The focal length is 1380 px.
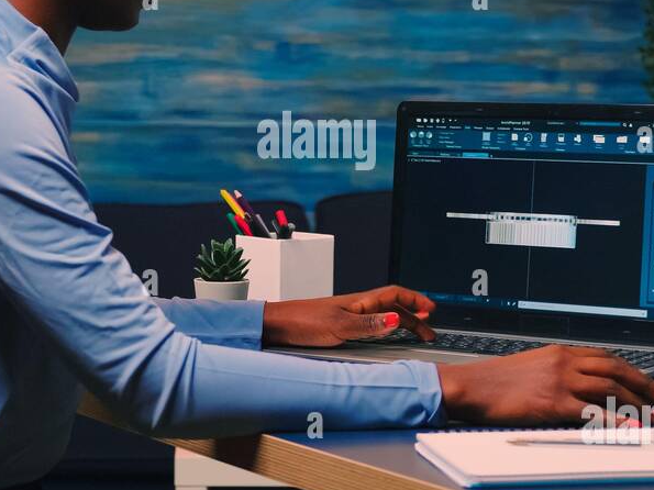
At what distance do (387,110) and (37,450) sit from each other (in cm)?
288

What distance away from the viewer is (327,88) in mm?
4044

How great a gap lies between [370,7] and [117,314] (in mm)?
2981

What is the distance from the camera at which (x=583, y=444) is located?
1167 millimetres

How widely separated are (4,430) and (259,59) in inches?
113

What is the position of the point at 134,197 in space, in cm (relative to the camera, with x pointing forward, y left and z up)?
(402, 56, 14)

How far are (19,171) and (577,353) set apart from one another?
53 cm

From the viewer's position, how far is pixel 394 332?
1.70 m

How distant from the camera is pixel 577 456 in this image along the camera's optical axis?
3.69 ft

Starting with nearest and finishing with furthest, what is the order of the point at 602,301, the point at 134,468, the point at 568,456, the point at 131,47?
the point at 568,456, the point at 602,301, the point at 134,468, the point at 131,47

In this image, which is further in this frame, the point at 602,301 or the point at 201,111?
the point at 201,111

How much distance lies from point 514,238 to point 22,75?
27.8 inches

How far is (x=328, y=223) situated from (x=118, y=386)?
2720 millimetres

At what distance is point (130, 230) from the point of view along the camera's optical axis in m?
3.65

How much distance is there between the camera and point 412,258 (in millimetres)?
1791

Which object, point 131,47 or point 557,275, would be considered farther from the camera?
point 131,47

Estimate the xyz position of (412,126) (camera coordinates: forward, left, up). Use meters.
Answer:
(1.80, -0.11, 0.16)

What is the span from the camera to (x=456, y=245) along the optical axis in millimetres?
1758

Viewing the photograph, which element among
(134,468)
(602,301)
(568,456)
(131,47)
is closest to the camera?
(568,456)

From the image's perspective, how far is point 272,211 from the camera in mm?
3873

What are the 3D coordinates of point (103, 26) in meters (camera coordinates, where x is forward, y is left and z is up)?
(1.38, 0.23, 0.22)

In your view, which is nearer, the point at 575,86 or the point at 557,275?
the point at 557,275

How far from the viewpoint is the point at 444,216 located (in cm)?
177
